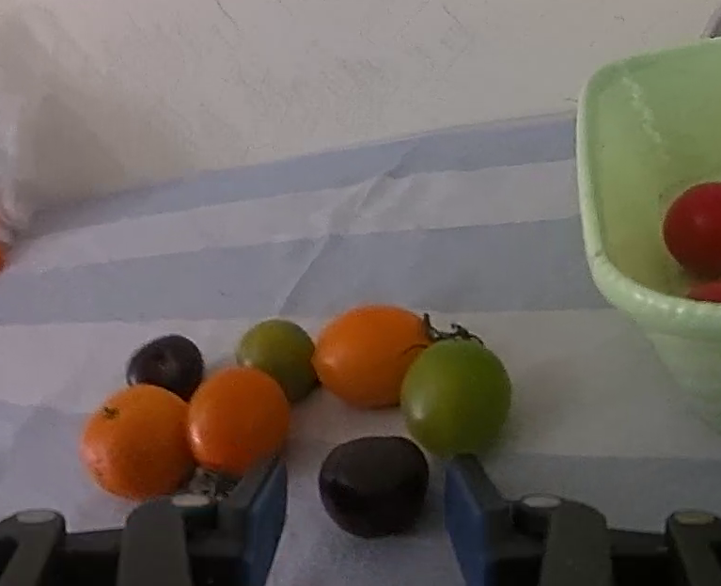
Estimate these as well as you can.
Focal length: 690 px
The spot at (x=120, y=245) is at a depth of 0.421 m.
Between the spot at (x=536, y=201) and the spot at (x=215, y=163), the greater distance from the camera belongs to the spot at (x=215, y=163).
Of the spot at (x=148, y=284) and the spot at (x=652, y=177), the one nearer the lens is the spot at (x=652, y=177).
